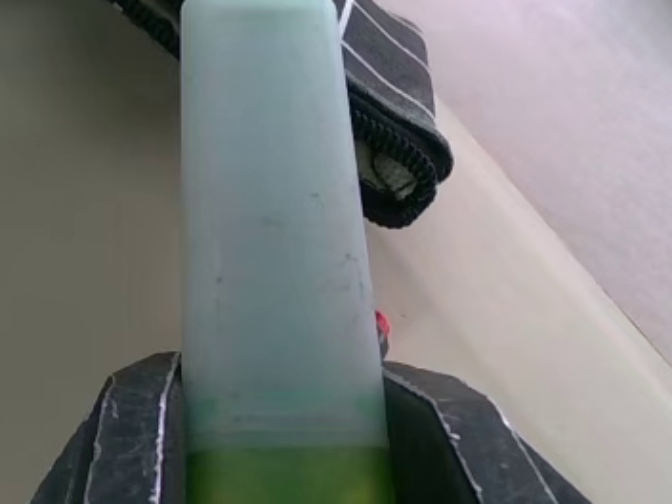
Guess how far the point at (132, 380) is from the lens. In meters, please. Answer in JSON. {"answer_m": 0.081}
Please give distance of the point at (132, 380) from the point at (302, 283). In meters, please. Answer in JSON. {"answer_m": 0.023}
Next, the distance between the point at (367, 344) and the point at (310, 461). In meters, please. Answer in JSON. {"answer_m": 0.016}
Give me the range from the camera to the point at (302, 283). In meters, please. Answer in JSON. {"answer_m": 0.091}
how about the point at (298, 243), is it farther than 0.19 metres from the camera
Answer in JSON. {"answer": false}
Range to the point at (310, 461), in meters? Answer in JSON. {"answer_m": 0.081}
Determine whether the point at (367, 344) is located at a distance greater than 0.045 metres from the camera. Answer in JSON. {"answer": true}
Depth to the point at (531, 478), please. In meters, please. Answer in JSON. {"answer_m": 0.069}
